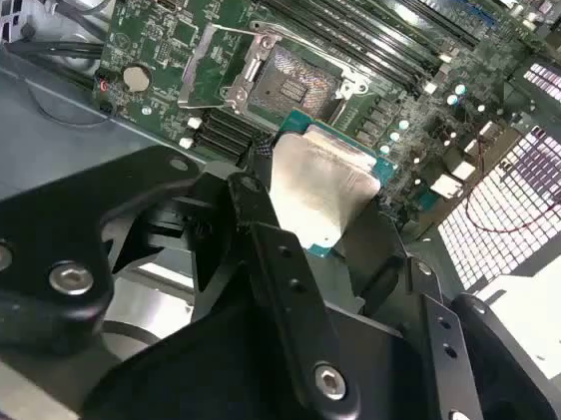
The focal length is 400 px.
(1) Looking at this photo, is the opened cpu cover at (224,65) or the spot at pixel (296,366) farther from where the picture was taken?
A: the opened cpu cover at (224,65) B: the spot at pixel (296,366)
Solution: A
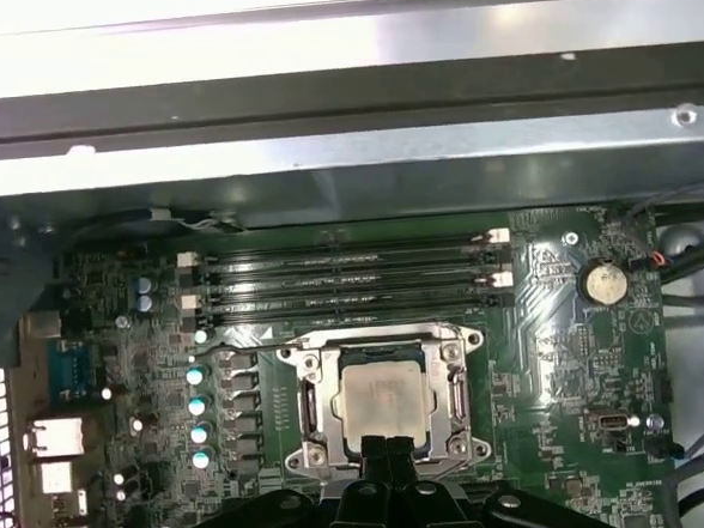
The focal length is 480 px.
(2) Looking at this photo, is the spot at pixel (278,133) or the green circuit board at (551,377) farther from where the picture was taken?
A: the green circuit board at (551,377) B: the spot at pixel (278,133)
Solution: A
